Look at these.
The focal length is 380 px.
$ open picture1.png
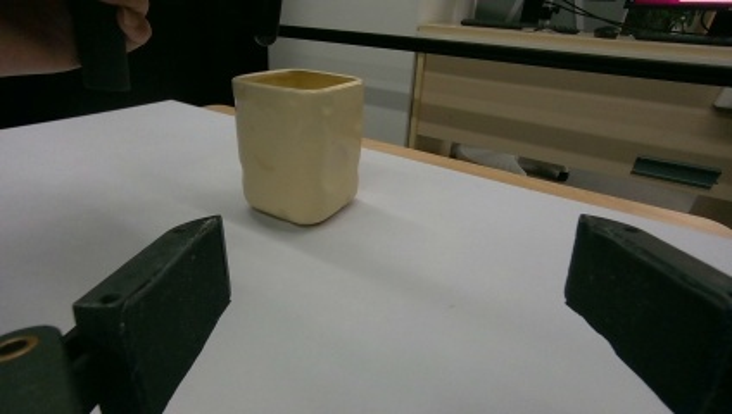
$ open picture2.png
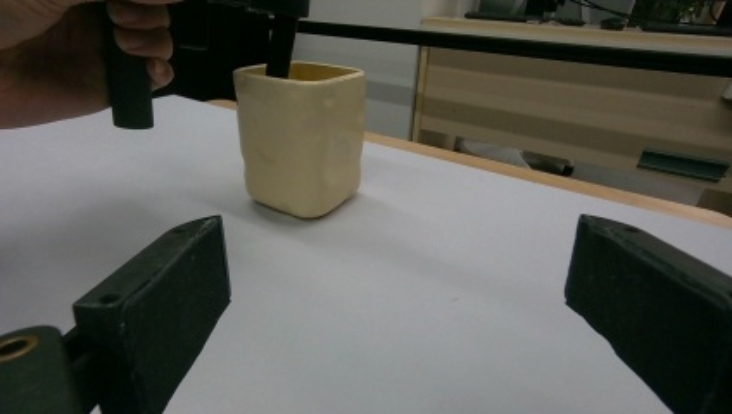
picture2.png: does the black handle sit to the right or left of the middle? Left
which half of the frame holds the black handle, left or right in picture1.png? Left
